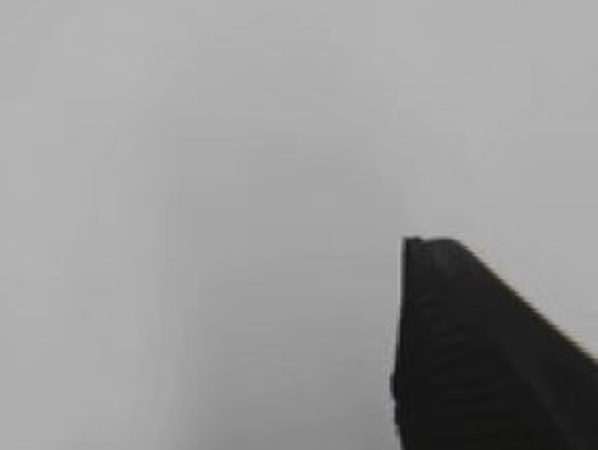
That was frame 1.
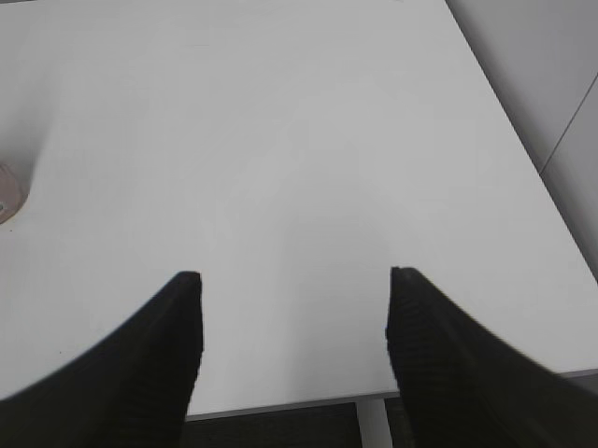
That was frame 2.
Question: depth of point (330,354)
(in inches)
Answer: ~13.4 inches

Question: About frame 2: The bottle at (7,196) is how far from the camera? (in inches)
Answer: ~15.7 inches

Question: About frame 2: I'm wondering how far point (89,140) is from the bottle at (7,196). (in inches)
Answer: ~3.7 inches

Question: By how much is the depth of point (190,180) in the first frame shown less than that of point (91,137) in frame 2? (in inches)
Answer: 2.8 inches

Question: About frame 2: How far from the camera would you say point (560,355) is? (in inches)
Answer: ~13.3 inches

